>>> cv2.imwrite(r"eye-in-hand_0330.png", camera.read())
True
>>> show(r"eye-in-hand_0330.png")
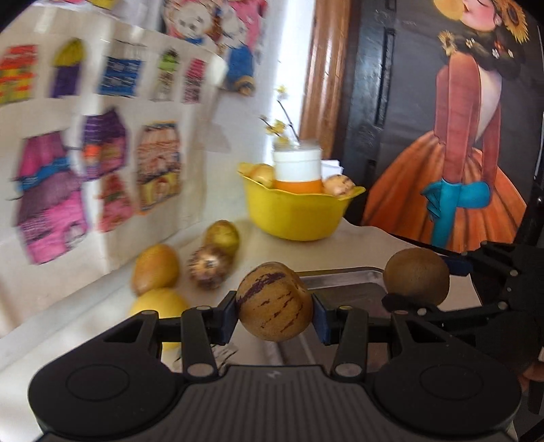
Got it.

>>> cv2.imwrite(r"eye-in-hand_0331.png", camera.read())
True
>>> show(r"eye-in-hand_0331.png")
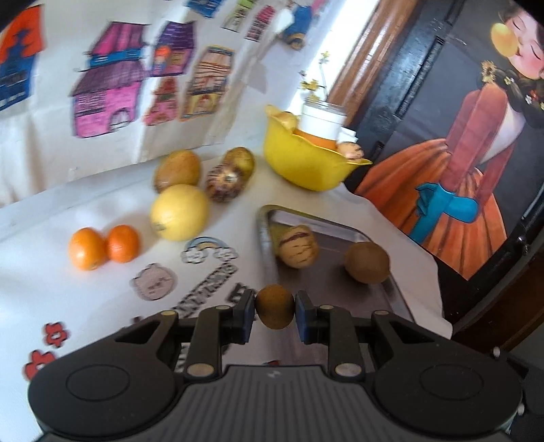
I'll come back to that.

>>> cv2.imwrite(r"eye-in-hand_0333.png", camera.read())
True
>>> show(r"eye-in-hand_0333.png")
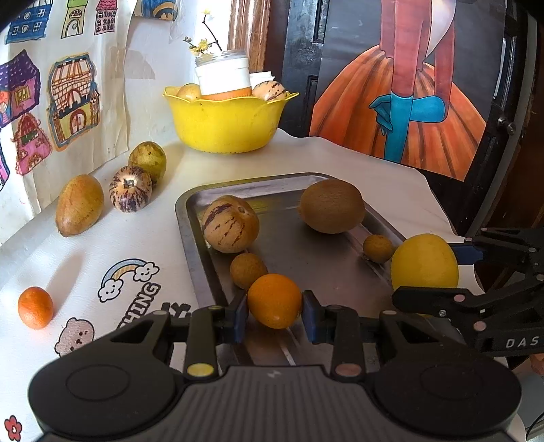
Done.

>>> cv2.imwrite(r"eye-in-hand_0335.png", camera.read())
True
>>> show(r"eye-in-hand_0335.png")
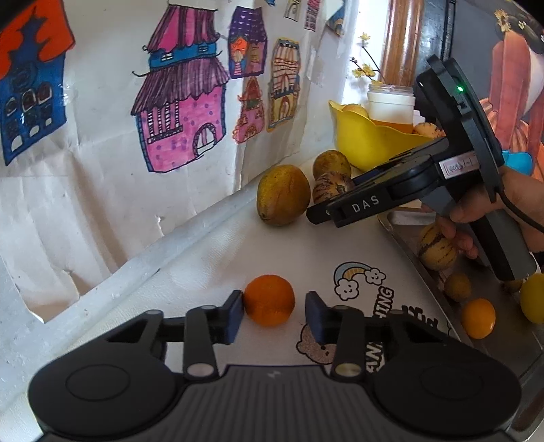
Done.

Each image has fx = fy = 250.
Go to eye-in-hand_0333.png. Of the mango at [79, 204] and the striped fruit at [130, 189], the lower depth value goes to the mango.
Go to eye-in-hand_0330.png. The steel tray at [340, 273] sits thirteen inches from the camera.
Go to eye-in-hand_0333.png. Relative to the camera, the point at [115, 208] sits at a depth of ten inches.
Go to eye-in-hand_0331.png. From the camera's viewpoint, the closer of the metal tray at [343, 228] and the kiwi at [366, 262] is the kiwi.
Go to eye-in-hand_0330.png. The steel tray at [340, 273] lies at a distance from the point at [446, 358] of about eleven inches.
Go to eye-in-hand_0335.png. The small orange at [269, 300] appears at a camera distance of six inches.
